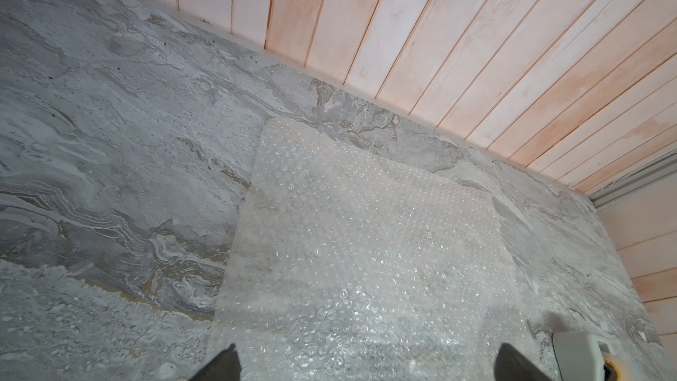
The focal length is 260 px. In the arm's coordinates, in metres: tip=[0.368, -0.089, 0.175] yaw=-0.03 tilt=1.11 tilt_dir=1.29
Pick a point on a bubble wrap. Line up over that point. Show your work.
Bubble wrap: at (368, 312)
Where the gripper would land: (283, 375)
Offset right in the picture ≈ 0.078 m
Offset up in the picture ≈ 0.053 m
Picture right, in the arm's axes = (cos(yaw), sin(yaw)) = (cos(-0.03), sin(-0.03)) = (1.000, -0.030)
Picture up, in the arm's axes = (-sin(yaw), cos(yaw)) = (0.030, 1.000)
Move = offset right × picture right + offset up × picture up = 0.078 × (1.000, -0.030) + 0.053 × (0.030, 1.000) = (0.080, 0.051) m
New position = tip + move = (0.368, -0.089) + (0.080, 0.051) = (0.448, -0.038) m
Length of the move = √(0.080² + 0.051²) = 0.095 m
Lined up to begin with (within 0.02 m)? 0.095 ≥ 0.02, so no
